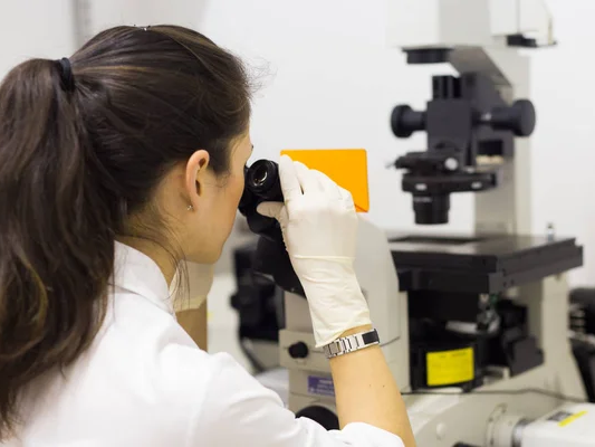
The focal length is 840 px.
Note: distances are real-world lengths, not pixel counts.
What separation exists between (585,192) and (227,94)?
4.56 feet

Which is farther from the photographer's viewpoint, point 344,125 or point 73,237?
point 344,125

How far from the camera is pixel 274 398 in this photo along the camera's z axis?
97 centimetres

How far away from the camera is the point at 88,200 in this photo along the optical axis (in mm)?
942

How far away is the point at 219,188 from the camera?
1079mm

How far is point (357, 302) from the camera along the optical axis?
1.16 meters

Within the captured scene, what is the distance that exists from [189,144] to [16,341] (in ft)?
0.99

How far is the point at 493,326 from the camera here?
1.58m

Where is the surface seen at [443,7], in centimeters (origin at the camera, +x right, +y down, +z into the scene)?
(26, -39, 150)

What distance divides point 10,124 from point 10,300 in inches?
7.9

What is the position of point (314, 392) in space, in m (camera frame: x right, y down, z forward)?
(0.03, 0.29, 1.44)

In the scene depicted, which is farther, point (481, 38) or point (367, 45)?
point (367, 45)

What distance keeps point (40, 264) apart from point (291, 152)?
516 millimetres

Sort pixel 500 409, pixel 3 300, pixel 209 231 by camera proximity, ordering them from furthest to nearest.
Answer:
pixel 500 409, pixel 209 231, pixel 3 300

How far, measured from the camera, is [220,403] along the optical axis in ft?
2.94

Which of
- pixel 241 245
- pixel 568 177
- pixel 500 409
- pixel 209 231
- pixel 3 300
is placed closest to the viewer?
pixel 3 300

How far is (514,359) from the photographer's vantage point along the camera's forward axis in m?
1.58

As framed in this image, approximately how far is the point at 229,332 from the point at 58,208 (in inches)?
66.5

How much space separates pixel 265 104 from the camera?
2.70 metres

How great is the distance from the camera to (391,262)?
1.39 metres

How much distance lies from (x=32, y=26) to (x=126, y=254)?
1991mm

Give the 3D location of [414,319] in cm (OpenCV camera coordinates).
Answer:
(22, 18, 155)

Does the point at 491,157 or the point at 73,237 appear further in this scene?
the point at 491,157
